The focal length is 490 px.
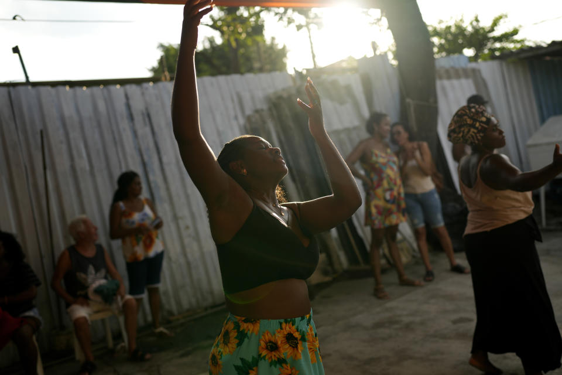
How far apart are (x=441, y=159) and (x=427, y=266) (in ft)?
9.35

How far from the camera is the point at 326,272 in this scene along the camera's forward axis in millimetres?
6871

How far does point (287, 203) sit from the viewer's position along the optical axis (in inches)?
91.2

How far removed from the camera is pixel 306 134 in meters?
7.05

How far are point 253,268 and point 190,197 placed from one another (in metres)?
4.69

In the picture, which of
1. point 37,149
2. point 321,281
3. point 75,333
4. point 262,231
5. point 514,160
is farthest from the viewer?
point 514,160

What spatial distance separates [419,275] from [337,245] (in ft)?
4.03

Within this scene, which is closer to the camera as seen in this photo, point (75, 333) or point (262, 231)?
point (262, 231)

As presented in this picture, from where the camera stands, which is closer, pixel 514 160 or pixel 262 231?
pixel 262 231

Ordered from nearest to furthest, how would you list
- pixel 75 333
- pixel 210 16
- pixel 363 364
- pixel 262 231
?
pixel 262 231 → pixel 363 364 → pixel 75 333 → pixel 210 16

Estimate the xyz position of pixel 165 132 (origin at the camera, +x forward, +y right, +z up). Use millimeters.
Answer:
(6359, -1501, 710)

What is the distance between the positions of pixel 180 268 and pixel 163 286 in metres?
0.30

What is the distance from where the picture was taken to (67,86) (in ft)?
19.5

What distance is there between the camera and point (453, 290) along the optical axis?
5387 millimetres

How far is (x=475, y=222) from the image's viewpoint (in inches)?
134

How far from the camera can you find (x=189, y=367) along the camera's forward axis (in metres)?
4.37

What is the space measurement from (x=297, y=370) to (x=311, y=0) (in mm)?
3108

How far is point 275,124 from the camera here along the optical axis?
711cm

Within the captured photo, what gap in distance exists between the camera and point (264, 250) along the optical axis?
183cm

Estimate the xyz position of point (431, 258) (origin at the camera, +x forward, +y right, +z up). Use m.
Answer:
(7.18, 2.20, -1.03)

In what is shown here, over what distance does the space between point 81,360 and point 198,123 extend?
393 centimetres

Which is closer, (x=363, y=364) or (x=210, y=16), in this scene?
(x=363, y=364)

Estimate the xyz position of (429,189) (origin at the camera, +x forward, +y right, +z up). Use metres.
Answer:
(6.26, 1.90, -0.03)
